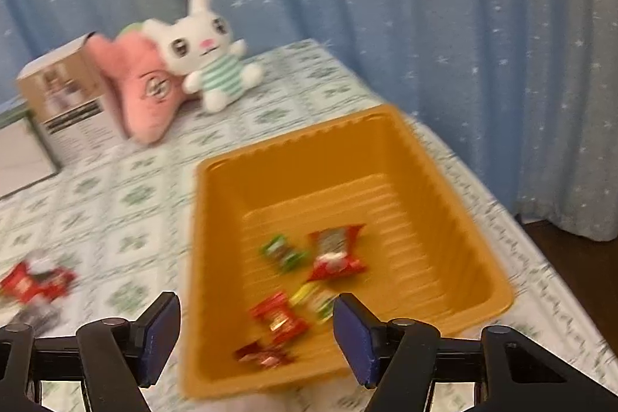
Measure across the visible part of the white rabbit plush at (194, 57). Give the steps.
Actual size ≈ 11.0 cm
Endpoints: (172, 73), (230, 33)
Size in the image = sqrt((230 - 172)^2 + (73 - 33)^2) = 70 px
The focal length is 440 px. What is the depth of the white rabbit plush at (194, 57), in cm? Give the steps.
Depth = focal length * actual size / size in the image = 440 * 11.0 / 70 = 69.1 cm
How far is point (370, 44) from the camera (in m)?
0.882
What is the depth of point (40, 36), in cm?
94.0
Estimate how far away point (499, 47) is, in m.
0.830
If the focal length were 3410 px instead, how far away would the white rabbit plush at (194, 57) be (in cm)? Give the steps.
Depth = focal length * actual size / size in the image = 3410 * 11.0 / 70 = 535.9 cm
